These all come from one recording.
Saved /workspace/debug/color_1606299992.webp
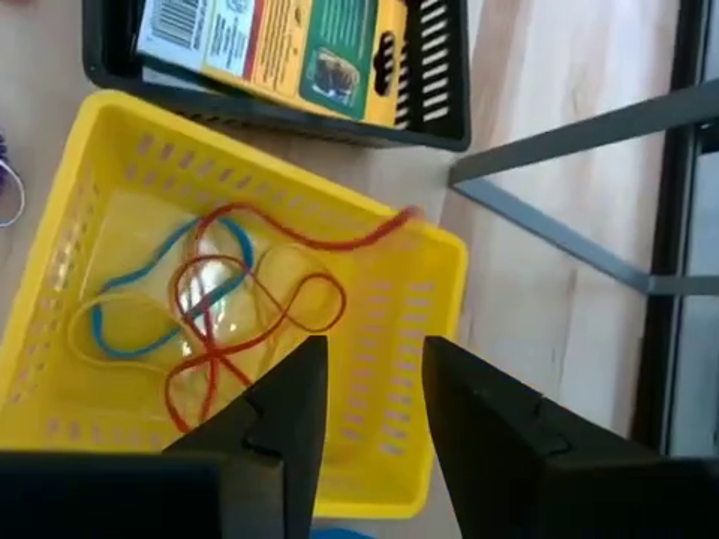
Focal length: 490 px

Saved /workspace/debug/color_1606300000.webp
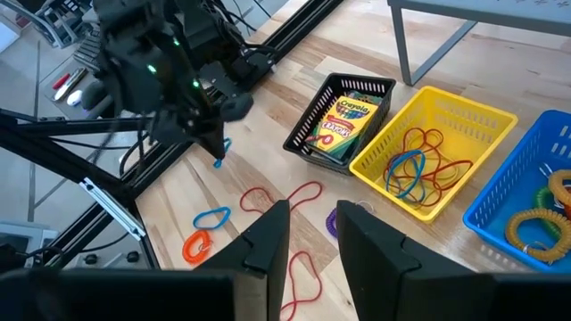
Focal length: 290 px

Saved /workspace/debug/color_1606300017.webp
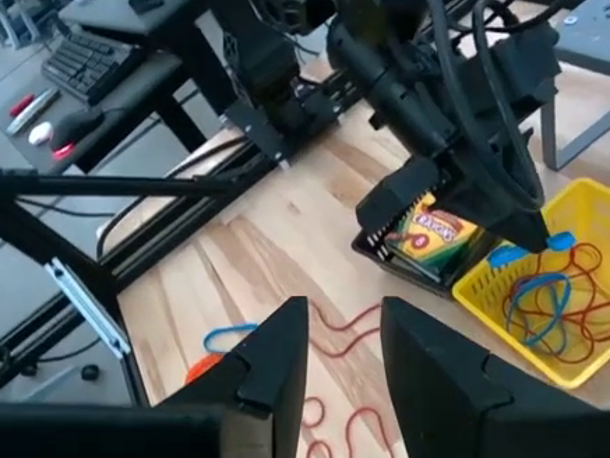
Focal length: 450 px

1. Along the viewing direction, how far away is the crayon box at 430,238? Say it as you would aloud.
seventeen inches
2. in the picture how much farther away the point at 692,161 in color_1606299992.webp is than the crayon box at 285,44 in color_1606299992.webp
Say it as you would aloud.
nine inches
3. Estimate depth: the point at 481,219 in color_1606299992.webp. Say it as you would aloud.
twelve inches
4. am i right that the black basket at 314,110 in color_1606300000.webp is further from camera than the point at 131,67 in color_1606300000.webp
yes
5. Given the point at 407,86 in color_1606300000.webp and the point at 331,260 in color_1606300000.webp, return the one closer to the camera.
the point at 331,260 in color_1606300000.webp
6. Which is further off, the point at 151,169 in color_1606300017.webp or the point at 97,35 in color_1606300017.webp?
the point at 151,169 in color_1606300017.webp
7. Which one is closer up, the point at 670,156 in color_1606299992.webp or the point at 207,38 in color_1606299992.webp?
the point at 207,38 in color_1606299992.webp
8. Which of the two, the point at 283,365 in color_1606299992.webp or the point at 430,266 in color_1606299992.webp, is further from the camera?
the point at 430,266 in color_1606299992.webp
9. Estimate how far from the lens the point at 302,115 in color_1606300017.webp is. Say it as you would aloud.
twenty-six inches
